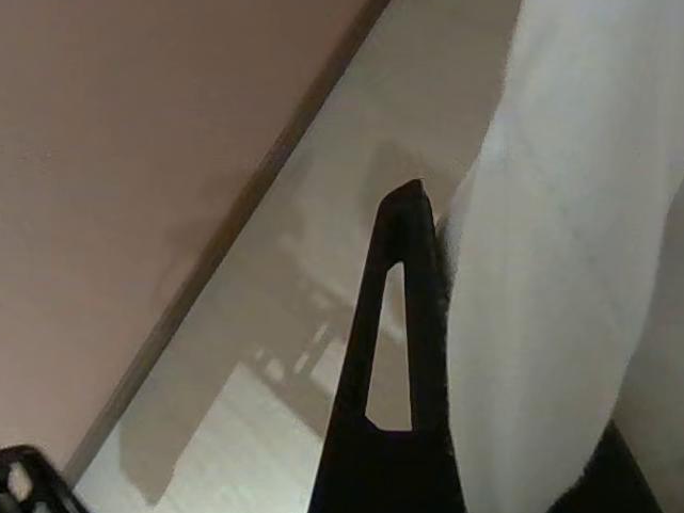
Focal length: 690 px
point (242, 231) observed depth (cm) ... 138.2
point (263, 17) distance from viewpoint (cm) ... 103.7
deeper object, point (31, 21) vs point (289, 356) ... point (289, 356)
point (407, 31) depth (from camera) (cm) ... 119.8
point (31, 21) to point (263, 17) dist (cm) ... 31.9
